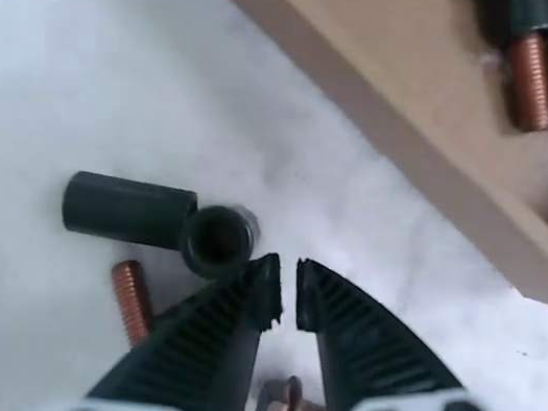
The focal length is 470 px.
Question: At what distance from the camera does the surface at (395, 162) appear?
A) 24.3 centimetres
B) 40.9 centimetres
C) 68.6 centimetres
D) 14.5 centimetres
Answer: D) 14.5 centimetres

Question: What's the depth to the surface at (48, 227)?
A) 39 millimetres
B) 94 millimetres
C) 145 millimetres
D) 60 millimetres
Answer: C) 145 millimetres

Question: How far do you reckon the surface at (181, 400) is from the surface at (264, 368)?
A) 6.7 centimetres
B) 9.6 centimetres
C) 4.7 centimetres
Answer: A) 6.7 centimetres

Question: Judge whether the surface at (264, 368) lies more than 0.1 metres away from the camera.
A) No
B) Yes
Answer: B) Yes

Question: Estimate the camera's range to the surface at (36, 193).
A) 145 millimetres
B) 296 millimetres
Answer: A) 145 millimetres

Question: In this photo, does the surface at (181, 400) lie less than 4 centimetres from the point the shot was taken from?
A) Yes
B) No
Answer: B) No

